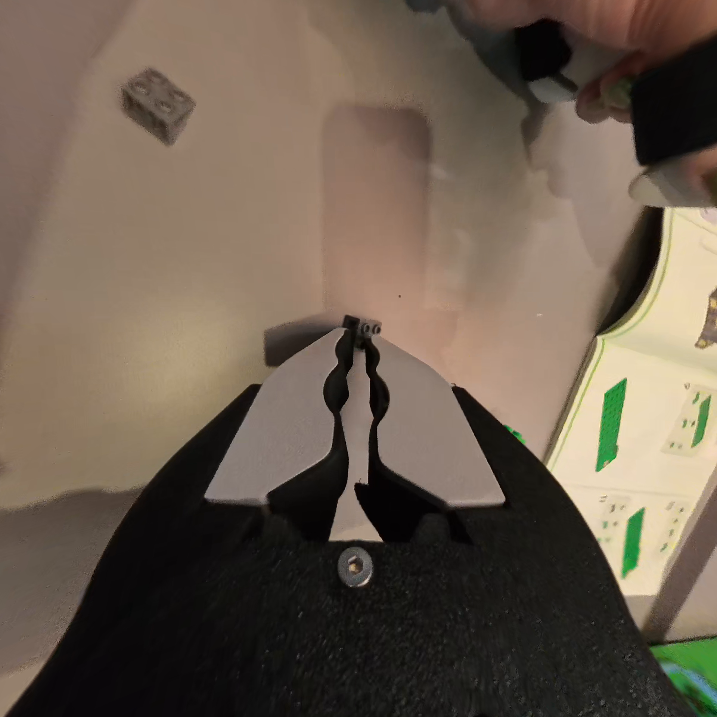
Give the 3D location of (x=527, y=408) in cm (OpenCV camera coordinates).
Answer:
(10.6, 3.2, 18.9)

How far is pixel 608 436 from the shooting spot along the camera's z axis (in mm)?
209

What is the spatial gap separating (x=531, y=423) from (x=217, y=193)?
0.212 metres

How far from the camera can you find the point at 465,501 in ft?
0.207

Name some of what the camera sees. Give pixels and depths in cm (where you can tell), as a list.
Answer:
- small dark grey brick [362,329]
- loose grey brick [157,105]: 10.4 cm

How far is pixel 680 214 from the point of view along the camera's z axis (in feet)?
0.554

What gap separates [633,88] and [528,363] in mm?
128

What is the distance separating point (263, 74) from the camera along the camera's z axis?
0.116 meters

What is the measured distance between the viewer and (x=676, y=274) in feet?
0.555

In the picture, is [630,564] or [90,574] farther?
[630,564]

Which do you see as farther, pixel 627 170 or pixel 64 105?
pixel 627 170

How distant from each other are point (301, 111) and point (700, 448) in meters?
0.358

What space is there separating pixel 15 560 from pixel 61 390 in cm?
8.6

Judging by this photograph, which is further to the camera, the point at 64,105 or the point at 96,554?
the point at 96,554

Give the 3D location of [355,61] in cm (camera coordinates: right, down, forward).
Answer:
(-0.1, -12.1, 12.2)

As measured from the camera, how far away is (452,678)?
3.9 cm

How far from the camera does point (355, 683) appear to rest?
0.126 feet

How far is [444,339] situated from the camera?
0.535 feet
